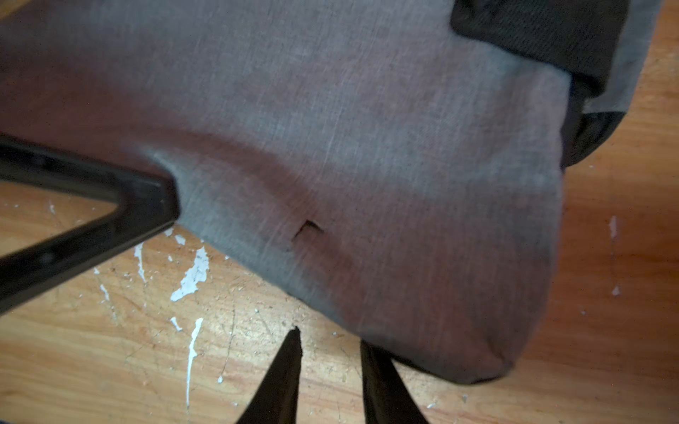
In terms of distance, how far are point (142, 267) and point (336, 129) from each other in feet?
0.55

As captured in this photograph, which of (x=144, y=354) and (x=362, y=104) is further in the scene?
(x=144, y=354)

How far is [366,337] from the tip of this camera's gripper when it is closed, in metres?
0.02

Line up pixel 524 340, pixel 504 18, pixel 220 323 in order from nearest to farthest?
1. pixel 504 18
2. pixel 524 340
3. pixel 220 323

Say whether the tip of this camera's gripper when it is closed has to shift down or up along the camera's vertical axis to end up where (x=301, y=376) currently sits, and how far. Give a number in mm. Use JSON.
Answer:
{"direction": "down", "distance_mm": 46}

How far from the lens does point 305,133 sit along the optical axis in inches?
4.49

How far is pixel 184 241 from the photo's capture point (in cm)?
16.9

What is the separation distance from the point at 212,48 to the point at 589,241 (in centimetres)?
23.2

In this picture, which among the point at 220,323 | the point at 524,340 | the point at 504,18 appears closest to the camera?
the point at 504,18

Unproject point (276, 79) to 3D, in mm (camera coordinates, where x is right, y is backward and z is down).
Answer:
(-29, -117, -60)

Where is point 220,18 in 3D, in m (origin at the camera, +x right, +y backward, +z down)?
(-0.059, -0.122, -0.092)

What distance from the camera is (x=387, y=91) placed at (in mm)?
110

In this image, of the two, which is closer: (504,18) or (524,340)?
(504,18)

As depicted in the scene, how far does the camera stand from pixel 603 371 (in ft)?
0.43

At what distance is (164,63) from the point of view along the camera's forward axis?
0.404 feet

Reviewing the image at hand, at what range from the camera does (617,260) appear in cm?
13.6

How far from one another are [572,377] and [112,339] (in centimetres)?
29.2

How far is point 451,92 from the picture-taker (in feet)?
0.36

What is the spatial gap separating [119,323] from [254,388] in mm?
108

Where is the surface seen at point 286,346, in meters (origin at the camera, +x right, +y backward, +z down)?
(-0.017, -0.083, 0.044)

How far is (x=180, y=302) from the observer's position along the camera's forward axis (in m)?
0.16

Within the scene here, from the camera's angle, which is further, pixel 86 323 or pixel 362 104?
pixel 86 323

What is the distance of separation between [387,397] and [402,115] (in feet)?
0.33

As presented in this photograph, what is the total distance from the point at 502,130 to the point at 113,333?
0.27 m

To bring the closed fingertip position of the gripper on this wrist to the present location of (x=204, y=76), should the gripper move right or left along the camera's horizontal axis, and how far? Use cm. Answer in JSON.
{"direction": "left", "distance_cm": 6.7}

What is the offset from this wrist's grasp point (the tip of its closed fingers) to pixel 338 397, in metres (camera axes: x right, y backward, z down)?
(0.001, -0.049, 0.055)

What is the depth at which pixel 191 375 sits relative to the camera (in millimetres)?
157
